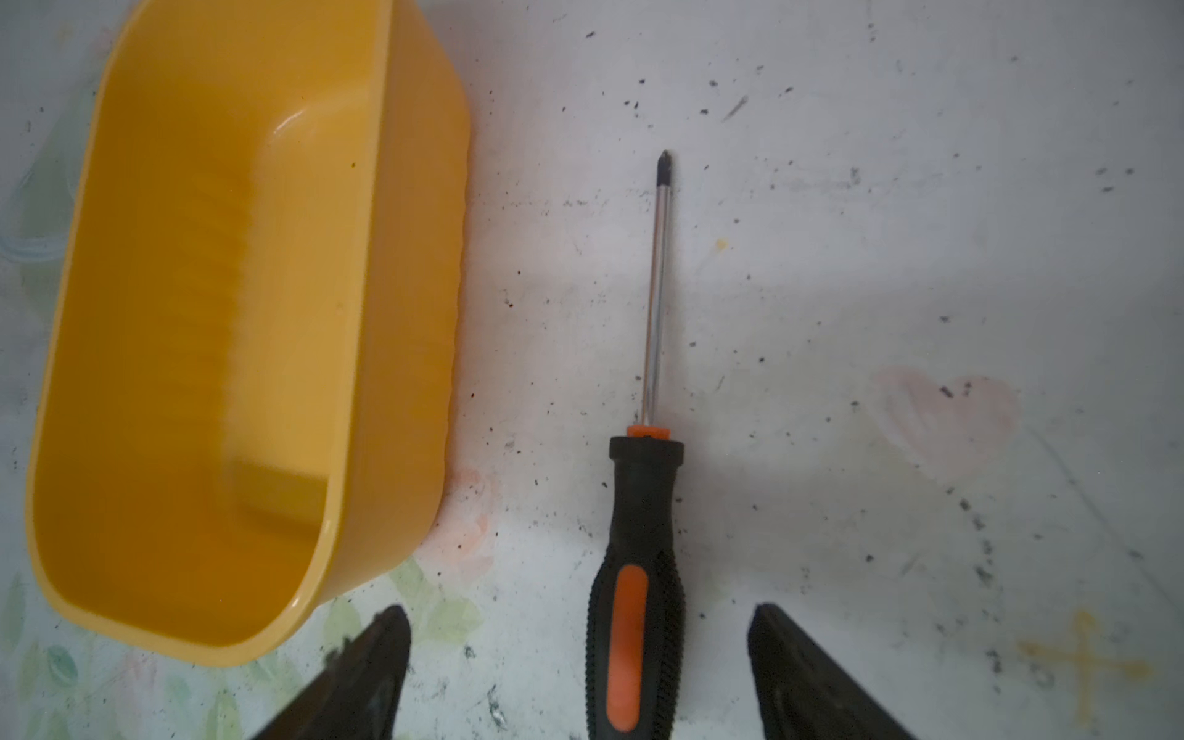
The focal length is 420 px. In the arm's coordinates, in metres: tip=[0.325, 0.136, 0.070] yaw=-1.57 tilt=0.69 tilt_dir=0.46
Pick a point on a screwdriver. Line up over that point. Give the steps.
Screwdriver: pixel (639, 602)
Going straight down, the gripper lands at: (615, 573)
Error right in the image: about 0.007 m
Error up in the image: about -0.007 m
Image right, in the arm's axes = (cos(yaw), sin(yaw)) = (cos(-1.57), sin(-1.57)) = (0.001, -1.000)
Image up, in the arm's axes = (-sin(yaw), cos(yaw)) = (1.000, 0.001)
Move = error right * image right + error up * image up = 0.007 * (0.001, -1.000) + (-0.007) * (1.000, 0.001) = (-0.007, -0.007) m
New position = tip + move = (0.325, 0.136) + (-0.007, -0.007) = (0.318, 0.129) m
Length of the move = sqrt((-0.007)^2 + (-0.007)^2) = 0.010 m
Already lined up (within 0.02 m)? 0.010 < 0.02, so yes
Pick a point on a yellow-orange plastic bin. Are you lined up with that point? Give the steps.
Yellow-orange plastic bin: pixel (236, 466)
Going straight down, the gripper lands at: (615, 573)
Error right in the image: about -0.200 m
Error up in the image: about 0.026 m
Image right, in the arm's axes = (cos(yaw), sin(yaw)) = (cos(-1.57), sin(-1.57)) = (0.001, -1.000)
Image up, in the arm's axes = (-sin(yaw), cos(yaw)) = (1.000, 0.001)
Move = error right * image right + error up * image up = -0.200 * (0.001, -1.000) + 0.026 * (1.000, 0.001) = (0.026, 0.200) m
New position = tip + move = (0.325, 0.136) + (0.026, 0.200) = (0.351, 0.336) m
Length of the move = sqrt(0.026^2 + 0.200^2) = 0.202 m
Lined up (within 0.02 m)? 0.202 >= 0.02, so no
